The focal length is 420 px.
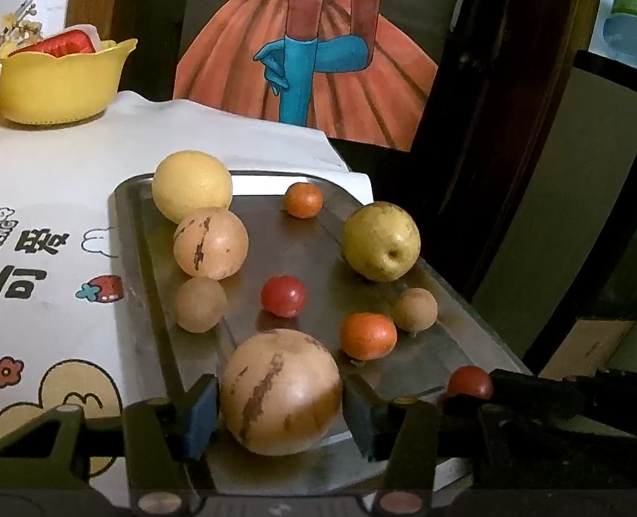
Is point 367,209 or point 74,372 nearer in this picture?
point 74,372

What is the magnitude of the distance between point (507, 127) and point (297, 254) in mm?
783

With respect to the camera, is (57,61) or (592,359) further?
(592,359)

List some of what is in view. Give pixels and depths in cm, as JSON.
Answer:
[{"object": "yellow fruit", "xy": [192, 186], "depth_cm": 26.3}, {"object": "pear", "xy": [381, 242], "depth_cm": 25.4}, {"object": "white printed tablecloth", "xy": [0, 199], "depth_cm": 25.9}, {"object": "big tan striped fruit", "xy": [280, 390], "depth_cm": 14.0}, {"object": "metal tray", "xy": [144, 254], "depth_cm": 23.8}]

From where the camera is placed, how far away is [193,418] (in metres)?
0.100

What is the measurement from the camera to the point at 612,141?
573mm

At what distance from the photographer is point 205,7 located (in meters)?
0.704

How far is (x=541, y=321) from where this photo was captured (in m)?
0.731

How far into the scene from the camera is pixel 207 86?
804 millimetres

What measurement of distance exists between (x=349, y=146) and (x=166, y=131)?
58.7 centimetres

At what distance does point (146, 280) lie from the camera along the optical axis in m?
0.216

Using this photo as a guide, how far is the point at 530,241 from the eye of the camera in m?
0.782

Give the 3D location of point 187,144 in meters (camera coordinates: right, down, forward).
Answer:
(-0.148, -0.133, 0.443)

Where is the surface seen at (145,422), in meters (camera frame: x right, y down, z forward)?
(-0.040, 0.038, 0.084)

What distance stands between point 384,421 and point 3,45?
1.598 ft

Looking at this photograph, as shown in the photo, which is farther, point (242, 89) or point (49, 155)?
point (242, 89)

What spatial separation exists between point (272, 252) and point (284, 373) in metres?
0.151

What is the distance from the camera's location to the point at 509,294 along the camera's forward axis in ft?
2.728
